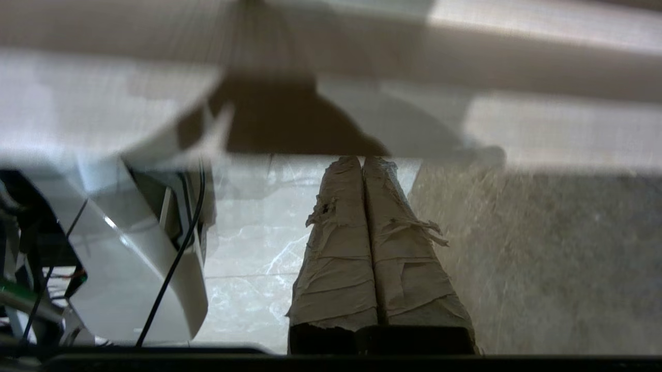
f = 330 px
**Question:** Tell me the distance from the viewpoint to the spot at pixel (577,250). Measure in inches. Tell me briefly.
**Answer:** Depth: 15.0 in.

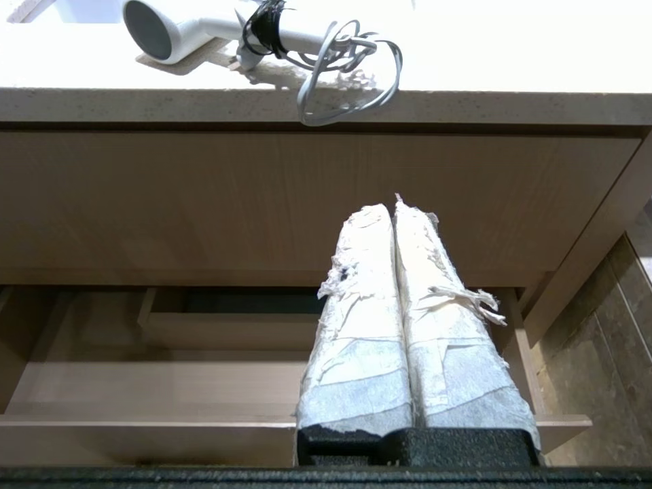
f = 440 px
**Question:** Tell me the distance from the viewpoint to the spot at pixel (254,335). Measure in inches. Tell me briefly.
**Answer:** Depth: 32.2 in.

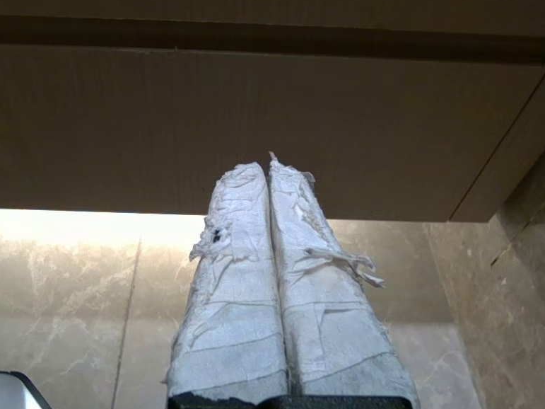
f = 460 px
**Question:** Tell me the distance from the viewpoint to the spot at pixel (500,196). Measure in inches. Tell me briefly.
**Answer:** Depth: 25.6 in.

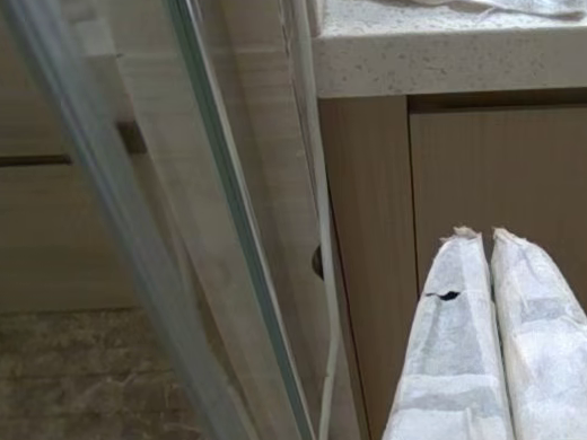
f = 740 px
**Question:** Tell me the distance from the viewpoint to the spot at pixel (41,309). Measure in inches. Tell me briefly.
**Answer:** Depth: 56.5 in.

